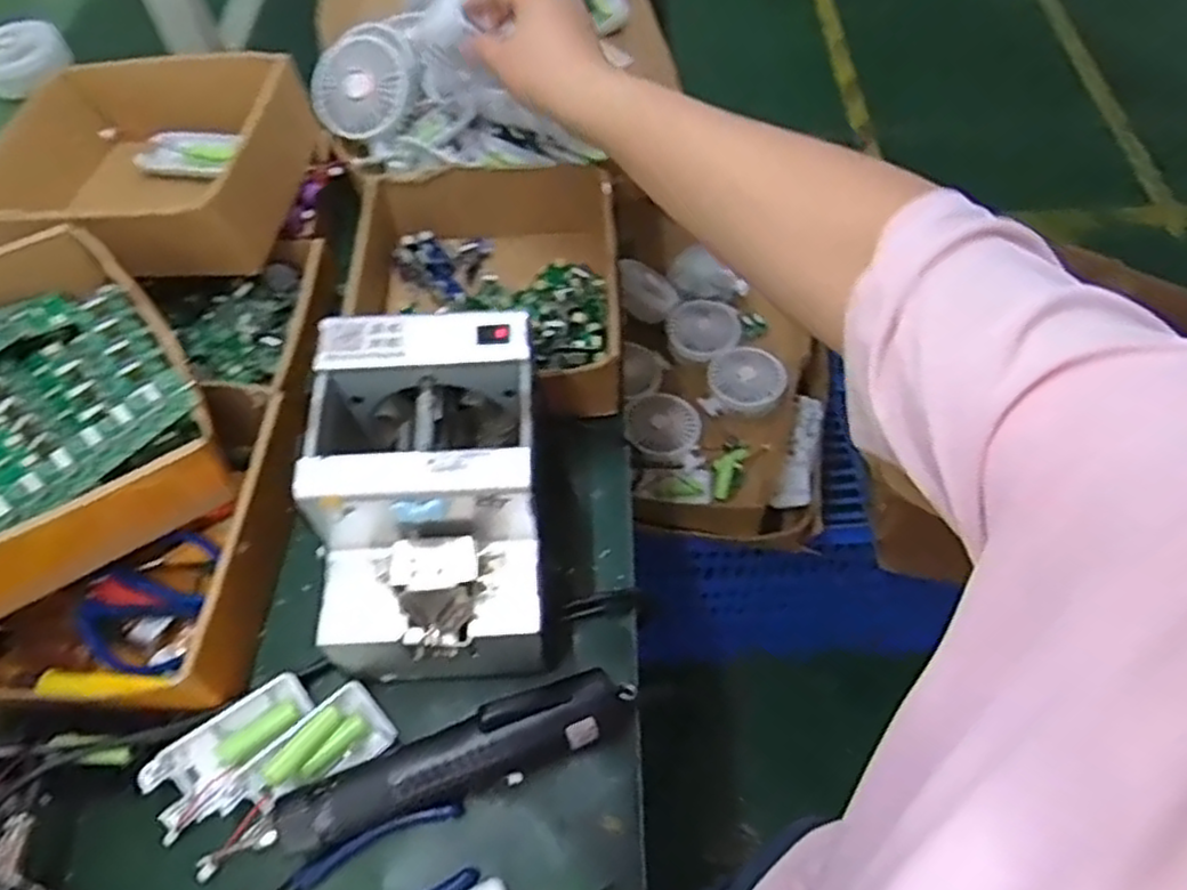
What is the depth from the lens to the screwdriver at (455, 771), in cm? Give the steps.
Edges: (280, 847), (630, 686)
Physical span across the line of sight ≈ 22.1 cm
Apparent span = sqrt((630 - 280)^2 + (847 - 686)^2) = 385 px
Focal length ≈ 800 px
Depth = focal length * physical span / apparent span = 800 * 22.1 / 385 = 45.9 cm
